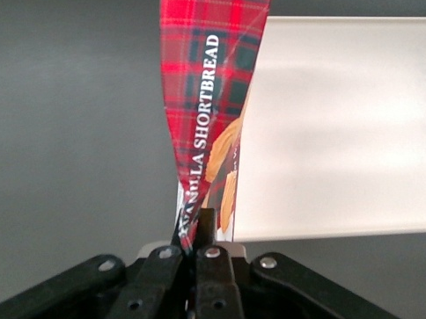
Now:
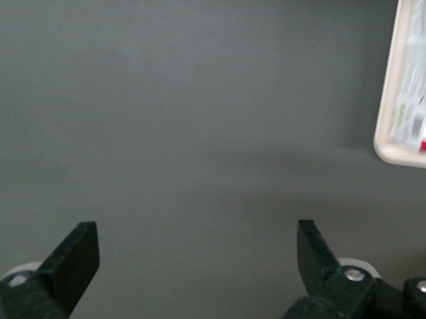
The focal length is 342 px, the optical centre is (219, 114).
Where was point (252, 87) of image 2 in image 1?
[23, 177]
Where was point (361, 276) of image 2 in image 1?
on the gripper
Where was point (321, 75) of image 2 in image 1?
[108, 148]
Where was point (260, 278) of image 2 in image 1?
out of view
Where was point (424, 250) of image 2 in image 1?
out of view
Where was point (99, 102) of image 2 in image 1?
out of view
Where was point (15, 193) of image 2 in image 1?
out of view
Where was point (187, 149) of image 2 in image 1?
out of view
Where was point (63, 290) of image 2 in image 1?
on the gripper
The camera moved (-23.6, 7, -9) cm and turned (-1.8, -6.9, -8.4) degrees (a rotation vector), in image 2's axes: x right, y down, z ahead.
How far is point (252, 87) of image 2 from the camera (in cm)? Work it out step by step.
Same point in image 1: (23, 177)
Lens distortion: small
Without the rotation = (23, 177) rotated by (1.8, 6.9, 8.4) degrees = (69, 138)
Shift in x = 69 − 252 = -183 px
Pixels from centre = 69 − 219 = -150 px
Depth = (focal length × move right − pixels from centre × move ahead) / shift = (342 × (-23.6) − (-150) × (-9)) / (-183) = (-8071.2 − 1350) / (-183) = -9421.2 / (-183) = 51.5 cm
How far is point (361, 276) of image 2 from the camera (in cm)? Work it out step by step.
Same point in image 1: it moves with the camera, so can't triangulate
Estimated depth ≈ 10.1 cm
